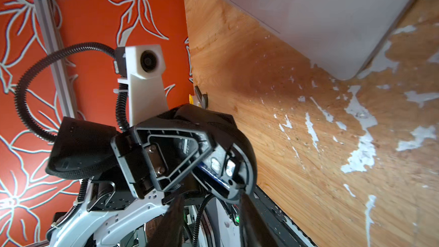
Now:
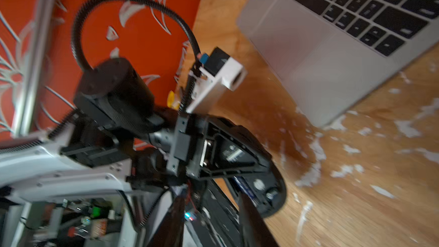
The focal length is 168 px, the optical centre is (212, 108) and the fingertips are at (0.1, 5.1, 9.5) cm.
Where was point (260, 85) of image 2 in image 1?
[260, 49]
